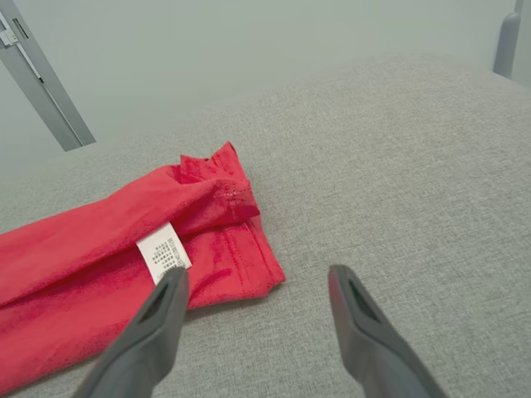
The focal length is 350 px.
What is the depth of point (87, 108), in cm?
72.9
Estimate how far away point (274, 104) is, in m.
0.382
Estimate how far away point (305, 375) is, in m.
0.173
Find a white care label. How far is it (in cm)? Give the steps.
Pixel: (161, 247)
Opposite edges: (145, 260), (181, 244)
Span in pixels = √((181 - 145)² + (260 - 244)²) = 39 px
True span ≈ 2.5 cm
Depth = focal length · true span / span in pixels = 350 · 2.5 / 39 = 22.4 cm
